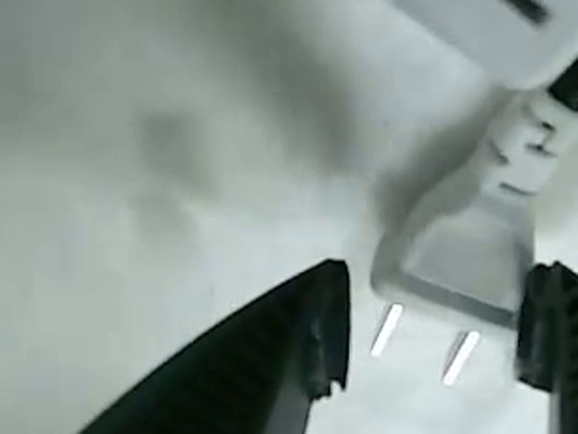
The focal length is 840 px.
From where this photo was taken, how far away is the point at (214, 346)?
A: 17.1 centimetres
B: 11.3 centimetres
B

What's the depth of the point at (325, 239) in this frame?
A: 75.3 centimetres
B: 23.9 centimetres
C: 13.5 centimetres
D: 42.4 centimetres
C

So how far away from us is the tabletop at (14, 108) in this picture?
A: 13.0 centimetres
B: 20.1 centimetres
A

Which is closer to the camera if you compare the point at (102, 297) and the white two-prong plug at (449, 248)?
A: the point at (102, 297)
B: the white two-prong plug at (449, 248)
B

